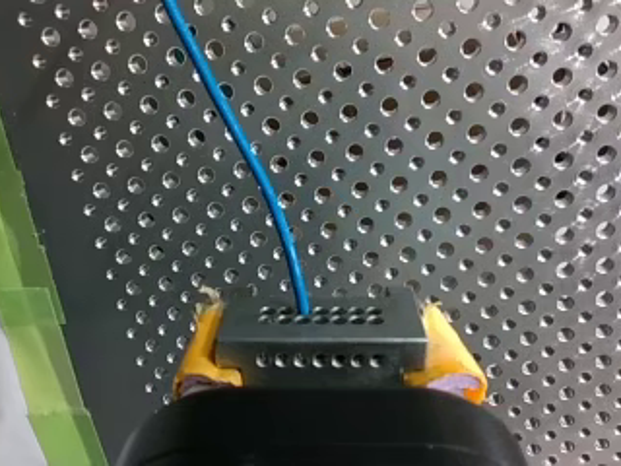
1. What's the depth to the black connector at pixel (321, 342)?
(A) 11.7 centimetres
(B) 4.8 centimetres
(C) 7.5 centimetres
(A) 11.7 centimetres
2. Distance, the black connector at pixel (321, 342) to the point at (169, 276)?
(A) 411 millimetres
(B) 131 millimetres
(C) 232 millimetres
(C) 232 millimetres
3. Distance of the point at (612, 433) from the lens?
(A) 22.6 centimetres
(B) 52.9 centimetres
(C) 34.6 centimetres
(C) 34.6 centimetres
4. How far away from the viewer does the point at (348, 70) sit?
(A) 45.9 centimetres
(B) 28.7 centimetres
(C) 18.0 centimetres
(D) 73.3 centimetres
(B) 28.7 centimetres
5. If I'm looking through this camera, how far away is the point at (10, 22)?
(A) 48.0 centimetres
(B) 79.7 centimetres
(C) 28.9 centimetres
(C) 28.9 centimetres
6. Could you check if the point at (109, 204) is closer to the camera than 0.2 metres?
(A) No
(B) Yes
(A) No
